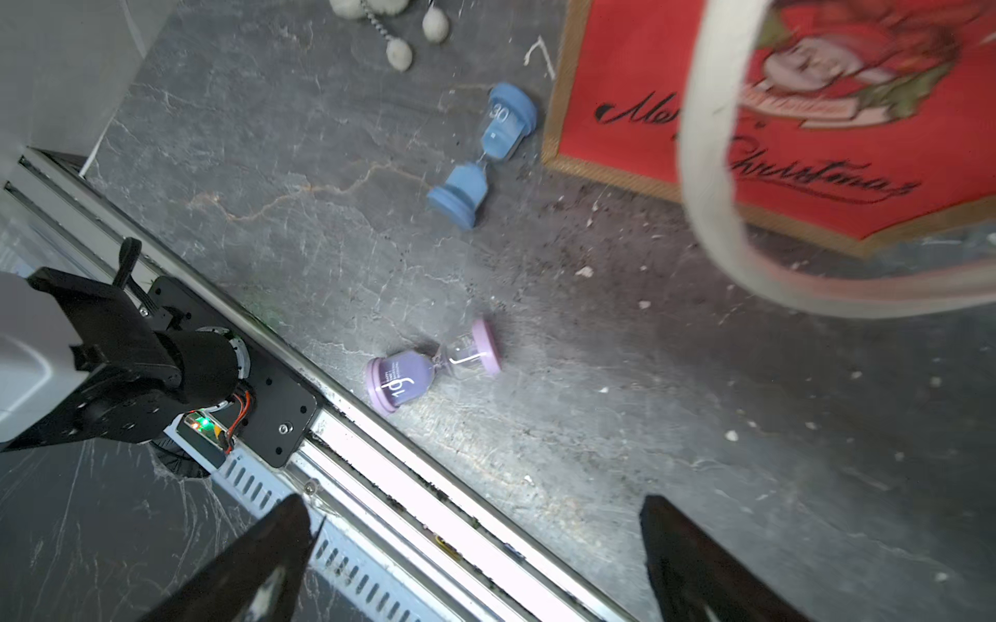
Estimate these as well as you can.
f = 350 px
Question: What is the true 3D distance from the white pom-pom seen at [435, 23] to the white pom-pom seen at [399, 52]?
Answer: Roughly 3.8 centimetres.

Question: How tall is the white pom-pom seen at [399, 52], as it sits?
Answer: Roughly 1.9 centimetres.

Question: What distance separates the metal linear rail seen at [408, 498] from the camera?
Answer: Roughly 29.6 centimetres.

